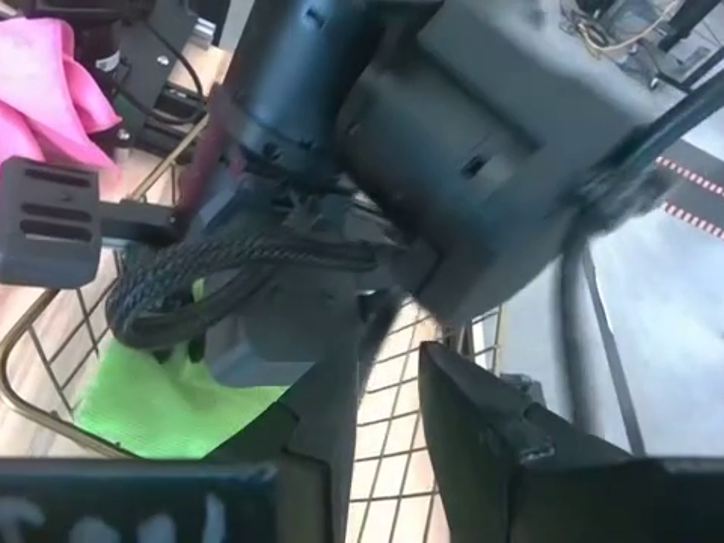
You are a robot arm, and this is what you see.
Q1. How far is the surface at (545, 436) from me, looking through this camera, in meters?
A1. Roughly 0.064m.

Q2. Do you think the surface at (576, 503) or the surface at (91, 255) is closer to the camera?
A2. Should be the surface at (576, 503).

Q3. how far is the surface at (320, 41) from the surface at (214, 420) in real life
(in meters)
A3. The distance is about 0.197m.

Q4. So how far away from us is the surface at (320, 41) in this picture, in meters?
A4. Close to 0.147m.

Q5. Checking: how far is the surface at (676, 219) from my camera right now, in meters?
A5. Close to 3.021m.

